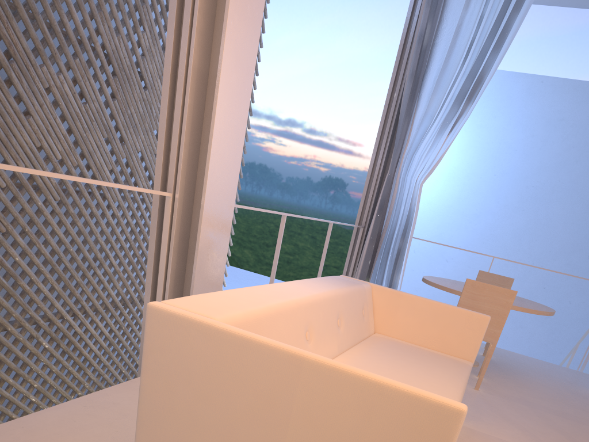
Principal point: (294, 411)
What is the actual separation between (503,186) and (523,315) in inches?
84.3

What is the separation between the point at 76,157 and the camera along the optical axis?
276cm

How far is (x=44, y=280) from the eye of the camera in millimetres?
2909

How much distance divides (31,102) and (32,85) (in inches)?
3.0

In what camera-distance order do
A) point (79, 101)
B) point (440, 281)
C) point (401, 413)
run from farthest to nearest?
point (79, 101) > point (440, 281) > point (401, 413)

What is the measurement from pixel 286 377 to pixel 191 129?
33.7 inches

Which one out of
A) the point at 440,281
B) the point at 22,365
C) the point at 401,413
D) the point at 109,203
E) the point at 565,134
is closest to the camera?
the point at 401,413

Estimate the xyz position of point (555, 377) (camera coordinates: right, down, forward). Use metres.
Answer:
(1.36, -0.17, 2.46)

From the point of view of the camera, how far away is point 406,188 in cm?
271

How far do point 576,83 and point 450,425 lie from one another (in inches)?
355

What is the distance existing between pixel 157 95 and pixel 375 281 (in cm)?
203

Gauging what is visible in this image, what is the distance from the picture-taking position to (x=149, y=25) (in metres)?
2.98

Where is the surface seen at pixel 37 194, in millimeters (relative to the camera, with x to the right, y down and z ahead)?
(-1445, -1218, 2656)

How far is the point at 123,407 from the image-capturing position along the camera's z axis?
3.77 feet

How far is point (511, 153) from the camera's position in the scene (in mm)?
7594

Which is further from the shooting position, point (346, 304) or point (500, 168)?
point (500, 168)

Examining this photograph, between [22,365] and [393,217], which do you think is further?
[22,365]

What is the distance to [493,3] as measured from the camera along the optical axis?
7.59 ft

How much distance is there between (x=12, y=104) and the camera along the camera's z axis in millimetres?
2296

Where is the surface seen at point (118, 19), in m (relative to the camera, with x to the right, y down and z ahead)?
(-1.02, -2.26, 2.74)

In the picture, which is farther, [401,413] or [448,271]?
[448,271]

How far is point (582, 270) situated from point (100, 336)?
7.57 metres

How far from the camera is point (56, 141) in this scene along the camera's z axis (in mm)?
2594
